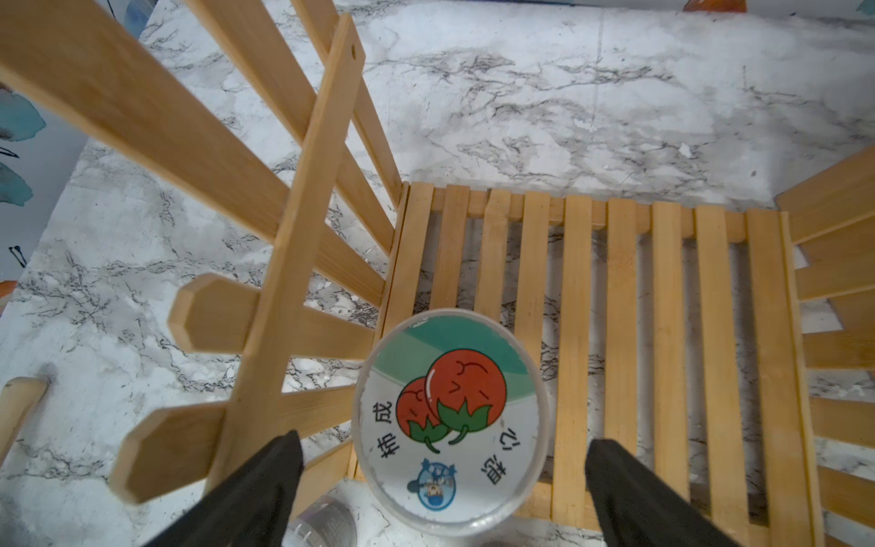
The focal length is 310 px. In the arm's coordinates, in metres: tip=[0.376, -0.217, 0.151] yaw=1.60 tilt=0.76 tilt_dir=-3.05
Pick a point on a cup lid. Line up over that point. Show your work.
Cup lid: at (451, 411)
Where the gripper would land: (447, 432)
Offset right in the image ≈ 0.002 m
Offset up in the image ≈ 0.008 m
Image right, in the arm's axes = (cos(yaw), sin(yaw)) = (cos(1.60), sin(1.60)) = (-0.029, 1.000)
Image up, in the arm's axes = (-sin(yaw), cos(yaw)) = (-1.000, -0.029)
Move = offset right · image right + offset up · image up = 0.002 · (-0.029, 1.000) + 0.008 · (-1.000, -0.029) = (-0.008, 0.002) m
Target = tip + move = (0.376, -0.217) + (-0.008, 0.002) = (0.368, -0.215) m
Length of the move = √((-0.008)² + 0.002²) = 0.008 m
Already lined up (within 0.02 m)? 0.008 < 0.02, so yes
